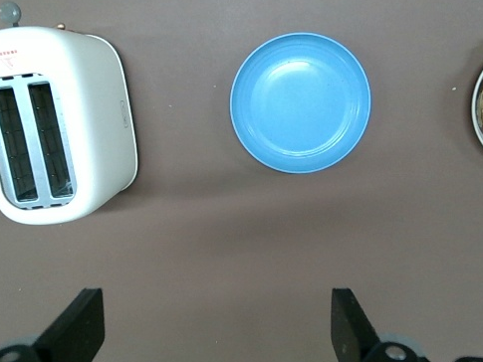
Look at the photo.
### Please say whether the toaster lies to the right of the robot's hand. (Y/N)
N

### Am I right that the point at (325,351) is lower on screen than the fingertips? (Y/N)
Y

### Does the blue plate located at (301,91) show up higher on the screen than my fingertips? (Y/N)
Y

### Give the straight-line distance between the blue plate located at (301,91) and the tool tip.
43.1 centimeters

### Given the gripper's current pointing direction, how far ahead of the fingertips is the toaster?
28.0 centimeters

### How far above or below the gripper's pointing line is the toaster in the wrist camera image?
up by 9.6 centimeters

